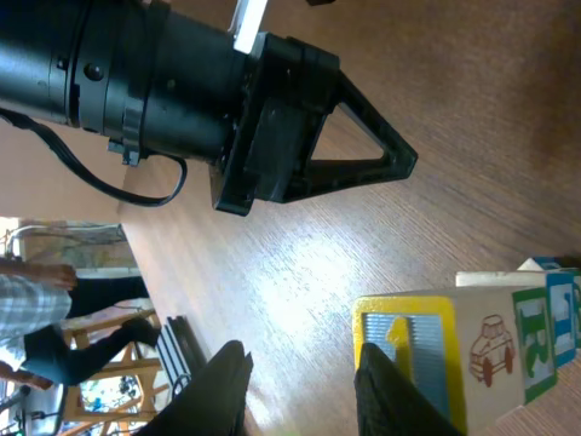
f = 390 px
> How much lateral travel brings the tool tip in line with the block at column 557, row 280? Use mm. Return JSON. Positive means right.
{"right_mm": 87}
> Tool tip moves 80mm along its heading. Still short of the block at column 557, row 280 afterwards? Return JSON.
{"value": false}
